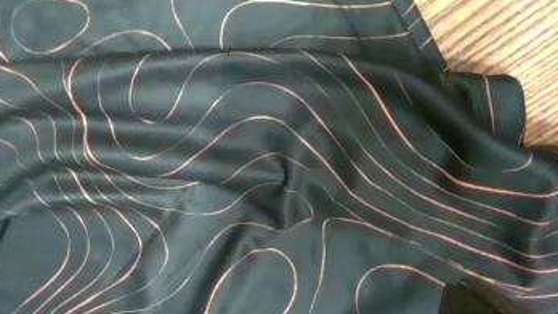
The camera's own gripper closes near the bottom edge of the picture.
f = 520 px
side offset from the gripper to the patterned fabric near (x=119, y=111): 4.3 centimeters left
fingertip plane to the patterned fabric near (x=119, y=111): 17.0 centimeters
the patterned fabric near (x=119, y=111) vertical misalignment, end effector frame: 3.7 centimeters down
